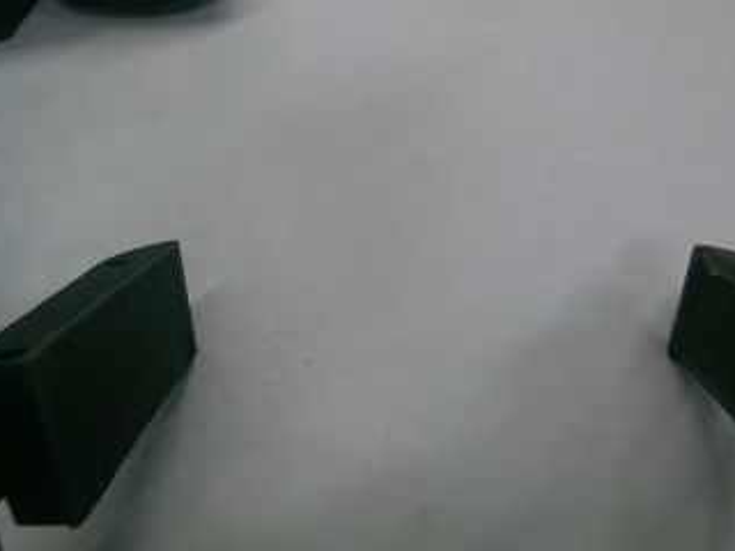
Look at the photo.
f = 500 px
What distance separates the spot at pixel (x=336, y=97) from the camera? Answer in metres. Digits only.
Answer:
0.124
Say the depth of the spot at pixel (x=178, y=226). Answer in metres. Digits only.
Answer:
0.111
What distance separates the spot at pixel (x=290, y=127) from the camera? Answer in metres. Digits only.
Answer:
0.121
How far does the spot at pixel (x=214, y=366) lie from the point of view of this shot? Answer in metres. Digits only.
Answer:
0.098
What's the z-distance of the spot at pixel (x=724, y=290) from the camera? Answer in metres. Digits only.
Answer:
0.072
is the spot at pixel (x=120, y=292) further away than 0.03 m from cam
Write 1 for yes and 0 for no.
Answer:
1
Is the separation between the spot at pixel (x=720, y=526) and the camera under 0.064 m? Write 1 for yes and 0 for no.
Answer:
0
Estimate the real-world distance between the spot at pixel (x=290, y=127) and the spot at pixel (x=720, y=526). Answer in metres. Digits only.
Answer:
0.119
